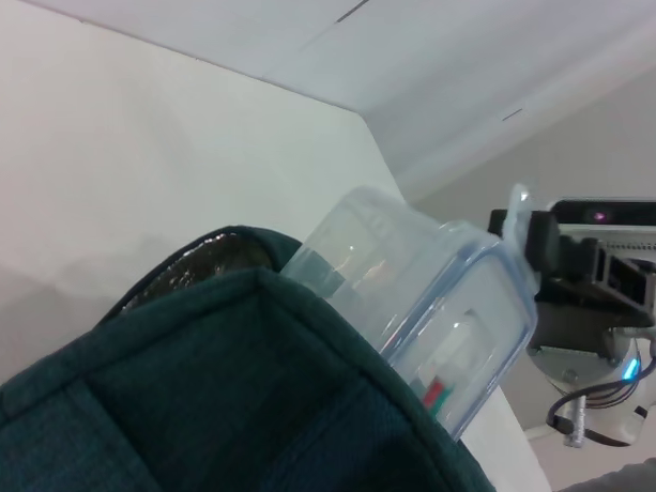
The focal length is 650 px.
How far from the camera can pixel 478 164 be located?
156.3 centimetres

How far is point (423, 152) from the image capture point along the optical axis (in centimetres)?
123.4

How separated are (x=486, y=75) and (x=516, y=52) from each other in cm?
5.3

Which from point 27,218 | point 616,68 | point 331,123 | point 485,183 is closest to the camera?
point 27,218

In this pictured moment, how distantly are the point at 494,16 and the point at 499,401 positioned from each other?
48.3 centimetres

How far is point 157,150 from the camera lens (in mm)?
484

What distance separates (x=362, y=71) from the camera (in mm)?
771

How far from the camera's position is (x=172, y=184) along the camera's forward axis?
18.98 inches

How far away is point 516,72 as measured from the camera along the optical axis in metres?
1.018

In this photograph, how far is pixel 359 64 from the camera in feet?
2.448

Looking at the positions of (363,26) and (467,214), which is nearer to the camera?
(363,26)

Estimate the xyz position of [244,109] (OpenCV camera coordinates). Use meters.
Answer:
(-0.080, -0.131, 0.624)

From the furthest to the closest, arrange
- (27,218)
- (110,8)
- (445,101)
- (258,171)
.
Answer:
(445,101) > (258,171) > (110,8) > (27,218)

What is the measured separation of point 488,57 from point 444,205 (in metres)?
0.733

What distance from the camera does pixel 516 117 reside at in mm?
1290

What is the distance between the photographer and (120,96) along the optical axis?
0.476 meters

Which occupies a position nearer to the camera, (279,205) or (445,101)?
(279,205)

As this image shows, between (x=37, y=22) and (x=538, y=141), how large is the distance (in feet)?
4.196

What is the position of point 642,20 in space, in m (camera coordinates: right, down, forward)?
(0.497, -0.357, 1.043)

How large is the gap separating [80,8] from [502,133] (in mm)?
1058

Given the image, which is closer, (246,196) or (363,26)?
(246,196)

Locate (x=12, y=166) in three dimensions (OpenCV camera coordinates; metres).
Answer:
(-0.176, -0.045, 0.368)

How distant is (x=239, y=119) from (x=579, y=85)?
89.1cm
